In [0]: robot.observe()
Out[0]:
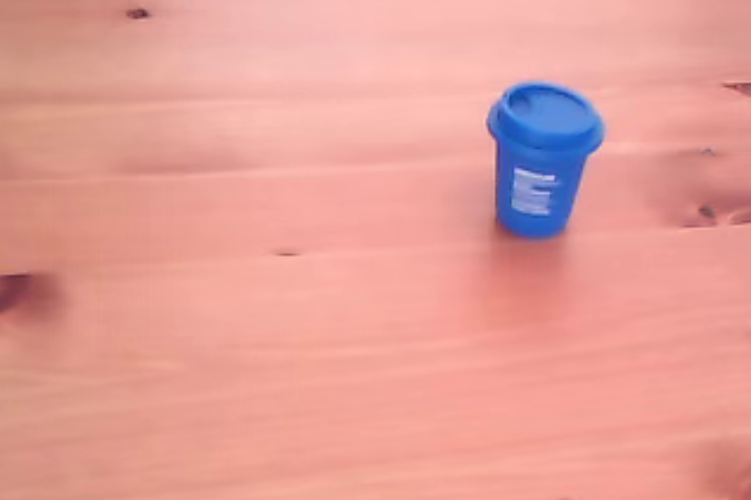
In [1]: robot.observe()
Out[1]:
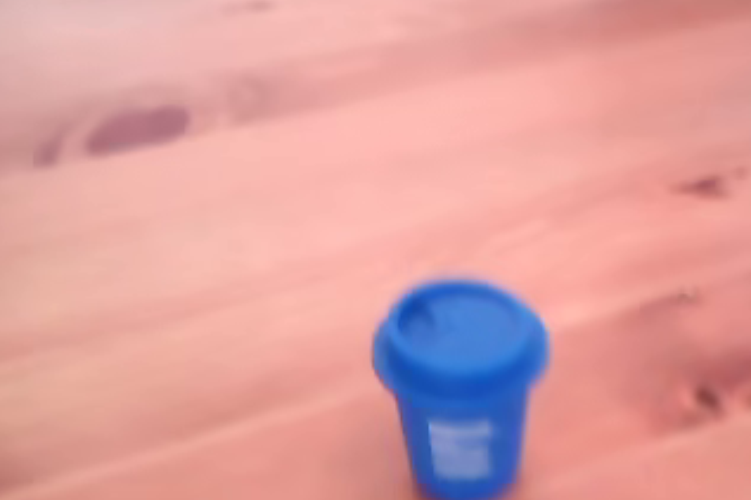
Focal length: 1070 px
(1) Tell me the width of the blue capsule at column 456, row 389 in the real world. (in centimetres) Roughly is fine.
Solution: ~3 cm
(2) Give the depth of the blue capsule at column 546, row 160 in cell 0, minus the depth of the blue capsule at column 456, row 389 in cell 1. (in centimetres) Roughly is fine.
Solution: 12 cm
